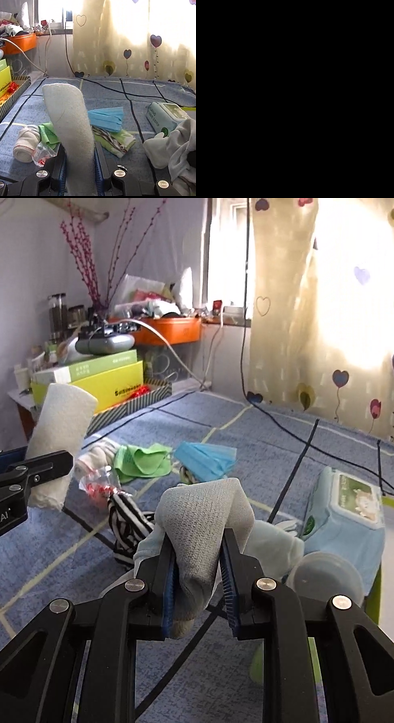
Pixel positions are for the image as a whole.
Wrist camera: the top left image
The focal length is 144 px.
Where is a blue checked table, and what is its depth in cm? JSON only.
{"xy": [4, 162], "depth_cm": 24.2}
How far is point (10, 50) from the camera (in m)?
0.53
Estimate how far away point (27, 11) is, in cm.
58.6
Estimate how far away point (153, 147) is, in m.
0.24
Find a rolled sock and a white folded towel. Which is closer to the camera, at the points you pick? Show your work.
Rolled sock: at (26, 145), depth ≈ 24.3 cm
White folded towel: at (72, 126), depth ≈ 10.6 cm
Compare the depths: 10.6 < 24.3
Closer: white folded towel
